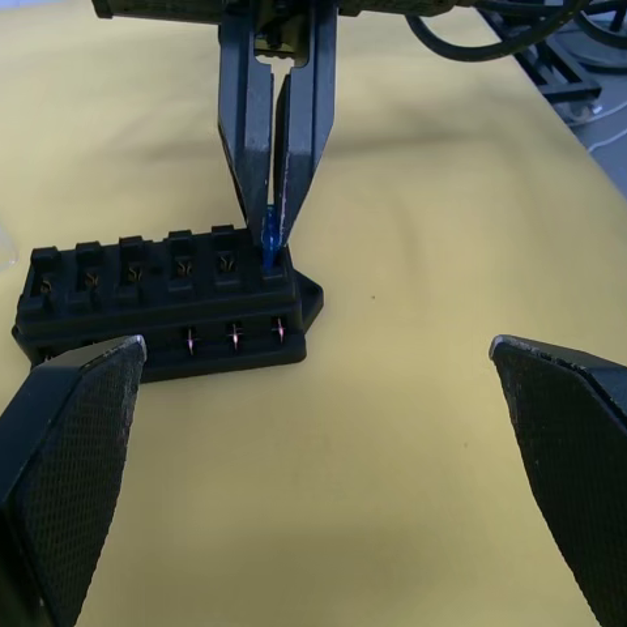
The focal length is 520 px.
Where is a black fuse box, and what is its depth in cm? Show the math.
Position in the image: (210, 312)
Edges: (15, 324), (320, 287)
Size in the image = sqrt((320 - 15)^2 + (324 - 287)^2) = 307 px
Physical size: about 9.9 cm
Depth = focal length * physical size / size in the image = 520 * 9.9 / 307 = 16.8 cm
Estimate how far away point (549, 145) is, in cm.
23.7
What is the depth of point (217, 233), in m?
0.166
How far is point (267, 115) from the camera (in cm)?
14.3
